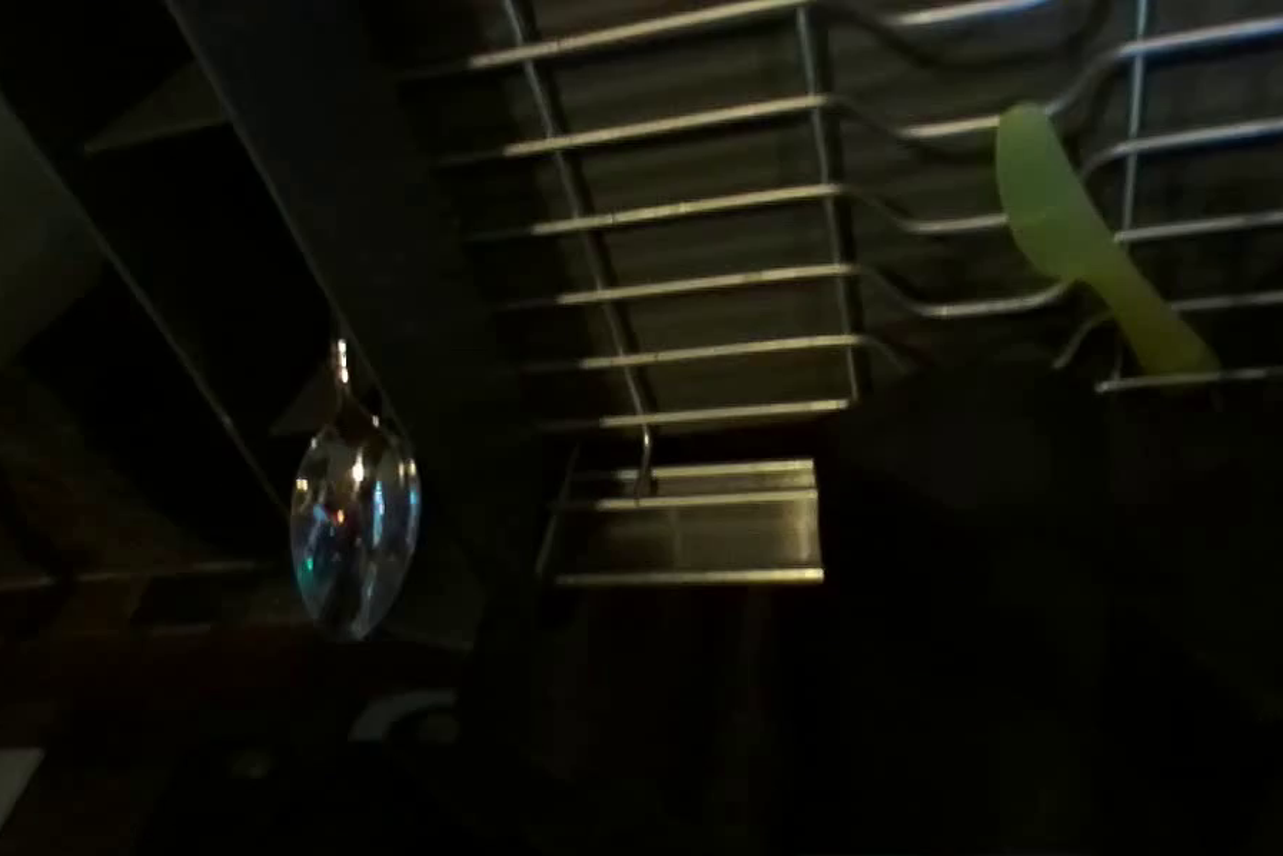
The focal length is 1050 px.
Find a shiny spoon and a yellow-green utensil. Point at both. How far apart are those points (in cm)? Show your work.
Shiny spoon: at (354, 520), depth ≈ 30.5 cm
Yellow-green utensil: at (1059, 231), depth ≈ 29.3 cm
Offset in the image plane ≈ 21.5 cm
Depth offset = 30.5 − 29.3 = 1.2 cm
Straight-line distance = √(offset in the image plane² + depth offset²) = √(21.5² + 1.2²) = 21.5 cm
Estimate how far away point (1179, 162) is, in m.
0.318
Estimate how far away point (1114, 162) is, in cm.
31.9
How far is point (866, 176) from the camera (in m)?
0.338
